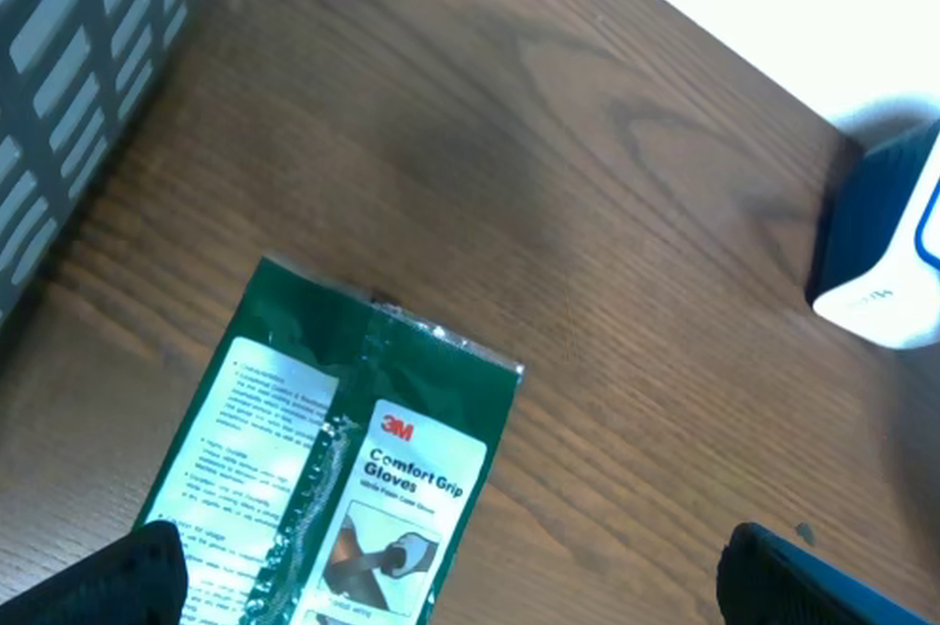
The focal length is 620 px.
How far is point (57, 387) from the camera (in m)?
0.25
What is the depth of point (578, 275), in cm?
34.4
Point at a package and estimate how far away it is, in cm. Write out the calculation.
Pixel: (332, 455)
Endpoints: (171, 447), (451, 560)
Size in the image = √((451 - 171)² + (560 - 447)²) = 302 px
Actual size ≈ 13.4 cm
Distance = focal length × actual size / size in the image = 620 × 13.4 / 302 = 27.5 cm
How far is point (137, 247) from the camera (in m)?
0.27
